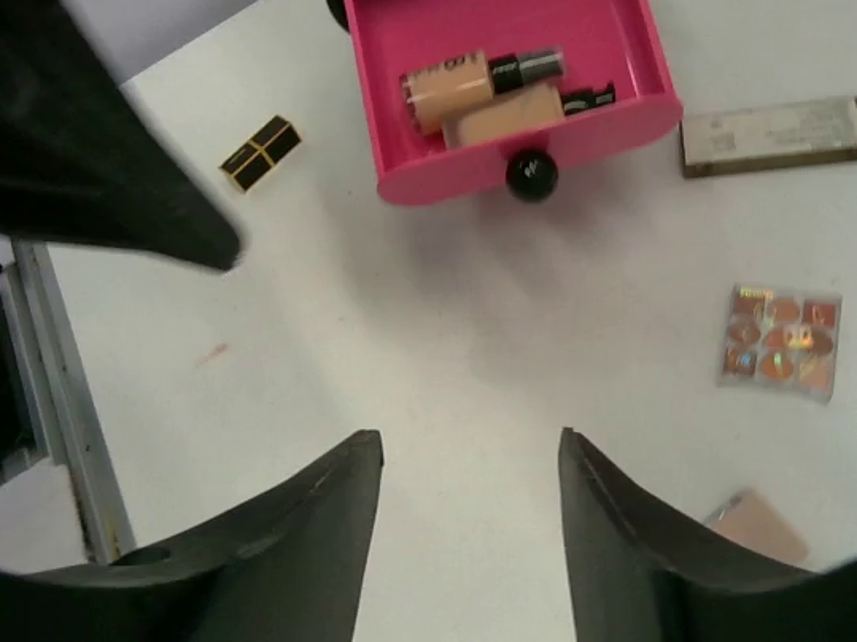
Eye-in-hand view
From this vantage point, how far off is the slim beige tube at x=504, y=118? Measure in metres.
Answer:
I'd say 0.349 metres.
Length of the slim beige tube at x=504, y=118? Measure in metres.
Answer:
That's around 0.068 metres.
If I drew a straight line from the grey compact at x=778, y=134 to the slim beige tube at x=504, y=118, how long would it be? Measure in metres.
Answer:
Just about 0.227 metres.
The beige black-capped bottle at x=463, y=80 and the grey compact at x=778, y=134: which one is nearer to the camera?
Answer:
That would be the beige black-capped bottle.
